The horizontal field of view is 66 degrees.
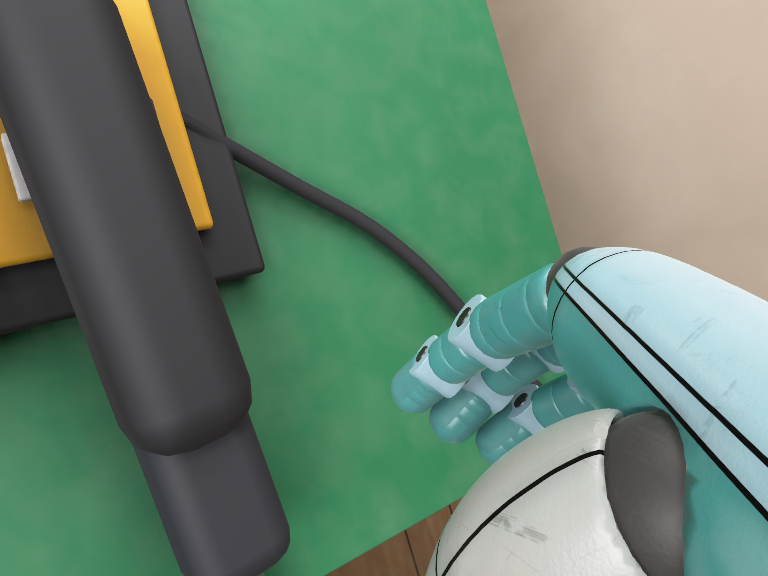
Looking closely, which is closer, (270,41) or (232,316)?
(232,316)

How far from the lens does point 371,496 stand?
51.1cm

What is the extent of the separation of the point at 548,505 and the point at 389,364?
460 mm

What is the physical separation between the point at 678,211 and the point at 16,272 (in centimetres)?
135.2

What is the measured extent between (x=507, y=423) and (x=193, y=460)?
0.708ft

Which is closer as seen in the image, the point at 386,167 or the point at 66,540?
the point at 66,540

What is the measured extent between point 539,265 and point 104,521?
0.48 m

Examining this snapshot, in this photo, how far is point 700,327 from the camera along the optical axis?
0.09 meters

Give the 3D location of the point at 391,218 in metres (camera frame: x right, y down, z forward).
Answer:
(0.007, -0.067, 0.569)

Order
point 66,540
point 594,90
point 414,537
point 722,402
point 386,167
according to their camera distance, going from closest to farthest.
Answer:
point 722,402 < point 66,540 < point 386,167 < point 414,537 < point 594,90

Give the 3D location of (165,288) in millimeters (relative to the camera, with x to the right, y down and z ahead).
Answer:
(-125, 0, 340)

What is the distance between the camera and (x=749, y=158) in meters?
1.22

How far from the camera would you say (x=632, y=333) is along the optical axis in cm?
9.8

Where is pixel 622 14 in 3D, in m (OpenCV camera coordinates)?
(0.549, -0.629, 1.363)

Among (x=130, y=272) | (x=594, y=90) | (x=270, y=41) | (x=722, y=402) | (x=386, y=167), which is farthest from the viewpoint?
(x=594, y=90)

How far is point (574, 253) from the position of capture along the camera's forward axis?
144mm

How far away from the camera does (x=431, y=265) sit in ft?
1.92

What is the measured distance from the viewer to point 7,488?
1.252 feet

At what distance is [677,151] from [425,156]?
3.194 ft

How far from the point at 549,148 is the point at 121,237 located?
57.67 inches

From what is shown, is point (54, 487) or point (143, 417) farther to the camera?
point (54, 487)

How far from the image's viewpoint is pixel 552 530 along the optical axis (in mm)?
82

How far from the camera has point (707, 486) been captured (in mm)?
70
